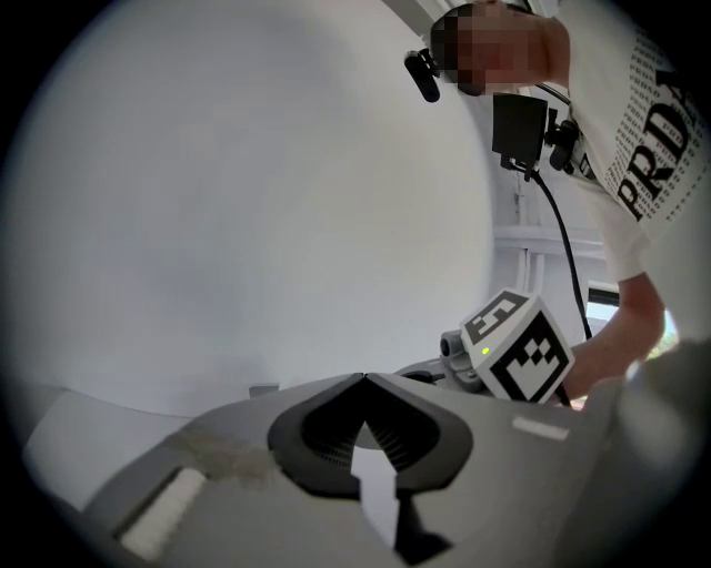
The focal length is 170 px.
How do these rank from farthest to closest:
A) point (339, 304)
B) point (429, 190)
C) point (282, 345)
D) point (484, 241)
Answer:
1. point (484, 241)
2. point (429, 190)
3. point (339, 304)
4. point (282, 345)

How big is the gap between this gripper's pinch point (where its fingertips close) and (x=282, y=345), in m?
0.205

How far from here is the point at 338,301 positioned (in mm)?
320

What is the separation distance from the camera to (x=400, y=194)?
398 mm

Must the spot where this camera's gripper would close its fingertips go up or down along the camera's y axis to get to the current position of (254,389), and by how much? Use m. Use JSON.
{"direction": "down", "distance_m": 0.121}

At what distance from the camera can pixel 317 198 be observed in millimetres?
265

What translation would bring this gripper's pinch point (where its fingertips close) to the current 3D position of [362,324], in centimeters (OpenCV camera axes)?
(0.3, 3.5, 25.8)

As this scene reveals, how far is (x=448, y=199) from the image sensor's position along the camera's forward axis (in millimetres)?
593

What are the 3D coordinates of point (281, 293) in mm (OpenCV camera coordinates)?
(-120, 13, 250)

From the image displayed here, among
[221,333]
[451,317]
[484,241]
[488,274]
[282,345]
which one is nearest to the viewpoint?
[221,333]

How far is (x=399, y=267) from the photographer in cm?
42.5

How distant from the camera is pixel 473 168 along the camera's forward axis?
866 mm

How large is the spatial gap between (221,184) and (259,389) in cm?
31.8

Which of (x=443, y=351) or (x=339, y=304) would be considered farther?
(x=339, y=304)

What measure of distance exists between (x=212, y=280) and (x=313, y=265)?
0.509 ft

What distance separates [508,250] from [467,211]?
1500 millimetres

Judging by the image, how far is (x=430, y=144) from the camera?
18.96 inches

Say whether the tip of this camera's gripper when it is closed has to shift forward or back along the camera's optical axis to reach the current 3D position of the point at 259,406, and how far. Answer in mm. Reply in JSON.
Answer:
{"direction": "back", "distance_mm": 50}

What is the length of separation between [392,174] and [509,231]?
175.2cm

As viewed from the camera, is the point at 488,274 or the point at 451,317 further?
the point at 488,274

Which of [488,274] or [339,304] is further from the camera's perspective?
[488,274]

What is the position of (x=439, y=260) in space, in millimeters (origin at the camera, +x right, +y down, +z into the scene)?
(300, -91, 577)

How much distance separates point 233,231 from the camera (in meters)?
0.194

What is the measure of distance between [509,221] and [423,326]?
204.5cm

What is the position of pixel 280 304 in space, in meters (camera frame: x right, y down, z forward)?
(-0.122, 0.031, 0.250)

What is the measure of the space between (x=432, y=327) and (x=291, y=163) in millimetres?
662

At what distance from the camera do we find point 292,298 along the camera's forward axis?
26.2 centimetres
